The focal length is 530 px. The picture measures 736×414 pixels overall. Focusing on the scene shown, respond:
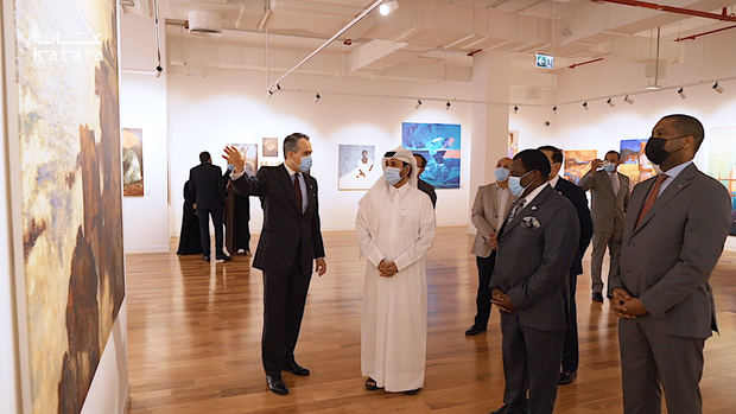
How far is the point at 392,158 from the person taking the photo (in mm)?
3836

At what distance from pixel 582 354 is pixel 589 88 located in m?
12.4

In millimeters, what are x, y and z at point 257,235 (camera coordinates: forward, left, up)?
(13586, 2845, -730)

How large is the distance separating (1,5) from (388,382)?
3.37 metres

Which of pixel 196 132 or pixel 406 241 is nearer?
pixel 406 241

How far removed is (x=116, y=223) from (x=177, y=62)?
10.3 meters

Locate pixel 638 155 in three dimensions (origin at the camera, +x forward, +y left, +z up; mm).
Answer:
(13781, -7022, 1327)

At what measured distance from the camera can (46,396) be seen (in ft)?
4.64

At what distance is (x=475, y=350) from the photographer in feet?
16.3

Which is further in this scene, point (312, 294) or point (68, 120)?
point (312, 294)

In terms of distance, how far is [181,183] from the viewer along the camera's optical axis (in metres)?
13.0

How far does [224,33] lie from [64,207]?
1139 cm

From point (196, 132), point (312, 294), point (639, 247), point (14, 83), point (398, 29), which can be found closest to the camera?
point (14, 83)

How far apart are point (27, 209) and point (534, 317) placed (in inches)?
104

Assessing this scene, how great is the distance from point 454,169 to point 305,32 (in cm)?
695

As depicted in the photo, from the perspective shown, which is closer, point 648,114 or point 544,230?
point 544,230

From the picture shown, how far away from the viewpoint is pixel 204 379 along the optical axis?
166 inches

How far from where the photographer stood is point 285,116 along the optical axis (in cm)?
1386

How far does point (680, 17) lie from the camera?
8.14 m

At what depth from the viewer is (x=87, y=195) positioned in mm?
1972

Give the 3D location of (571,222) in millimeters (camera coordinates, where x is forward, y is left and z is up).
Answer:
(3029, -1164, -88)

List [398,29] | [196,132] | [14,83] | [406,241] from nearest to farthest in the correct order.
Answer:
1. [14,83]
2. [406,241]
3. [398,29]
4. [196,132]

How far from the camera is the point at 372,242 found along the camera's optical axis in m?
3.89
